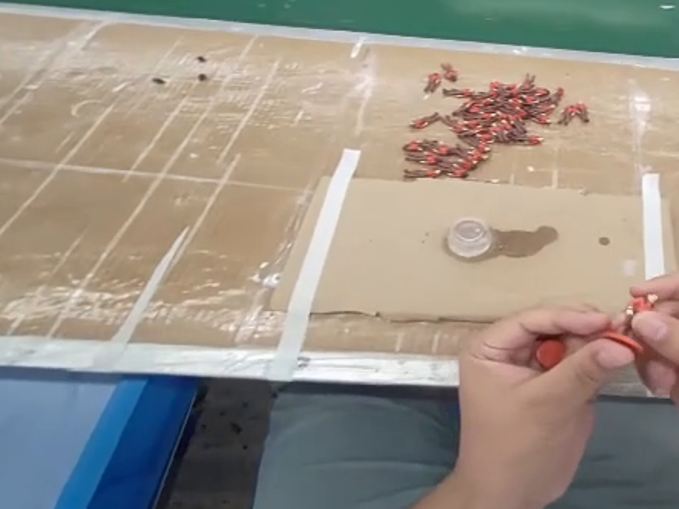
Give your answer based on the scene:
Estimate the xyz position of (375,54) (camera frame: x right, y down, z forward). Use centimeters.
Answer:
(2.8, -27.7, 49.1)

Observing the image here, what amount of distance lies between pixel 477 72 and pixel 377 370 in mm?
366

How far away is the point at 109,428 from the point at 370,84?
448 mm

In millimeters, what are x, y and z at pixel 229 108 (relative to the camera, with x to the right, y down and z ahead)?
(-103, -189, 511)

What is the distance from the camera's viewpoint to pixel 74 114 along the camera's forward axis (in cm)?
55.2

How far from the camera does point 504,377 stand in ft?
0.813

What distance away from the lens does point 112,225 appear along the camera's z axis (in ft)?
1.612

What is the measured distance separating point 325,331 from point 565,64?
0.398 meters

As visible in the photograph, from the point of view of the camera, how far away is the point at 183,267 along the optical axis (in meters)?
0.457

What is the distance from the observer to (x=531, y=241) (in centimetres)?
37.0

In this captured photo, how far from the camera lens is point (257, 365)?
1.353ft

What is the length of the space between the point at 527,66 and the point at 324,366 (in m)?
0.399

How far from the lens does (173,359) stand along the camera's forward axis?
0.436 m

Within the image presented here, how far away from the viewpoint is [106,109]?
547 millimetres

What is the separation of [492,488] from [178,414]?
481 mm

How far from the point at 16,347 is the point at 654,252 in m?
0.471

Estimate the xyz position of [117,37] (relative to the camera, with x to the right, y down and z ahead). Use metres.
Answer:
(-0.229, -0.310, 0.583)

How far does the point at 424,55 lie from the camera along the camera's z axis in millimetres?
474
